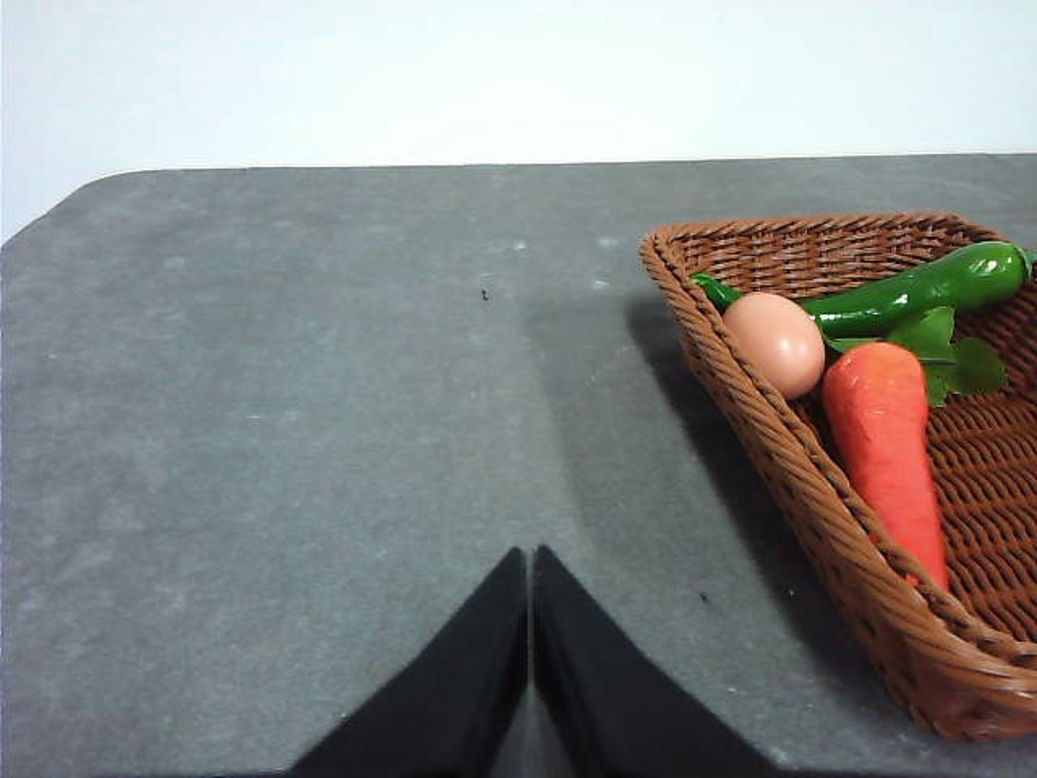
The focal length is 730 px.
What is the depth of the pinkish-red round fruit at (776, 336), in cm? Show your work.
Physical size ≈ 5.3 cm
Endpoints: (738, 300), (820, 378)
Size in the image = √((820 − 738)² + (378 − 300)²) = 113 px
Depth = focal length × physical size / size in the image = 730 × 5.3 / 113 = 34.2 cm
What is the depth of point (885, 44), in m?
0.690
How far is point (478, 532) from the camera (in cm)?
29.8
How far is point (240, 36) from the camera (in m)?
0.627
